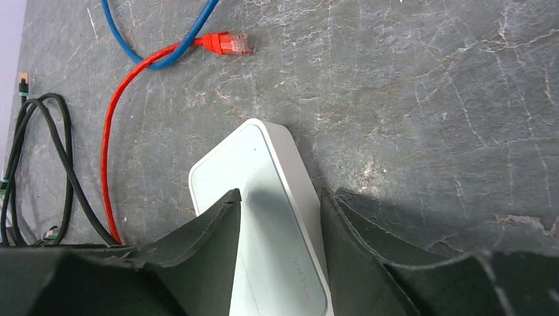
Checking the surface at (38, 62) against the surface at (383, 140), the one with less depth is the surface at (383, 140).
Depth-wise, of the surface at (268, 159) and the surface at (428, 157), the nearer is the surface at (428, 157).
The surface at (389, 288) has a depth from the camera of 0.050 meters.
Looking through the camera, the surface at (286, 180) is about 0.142 meters away.
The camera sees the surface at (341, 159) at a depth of 0.150 meters.
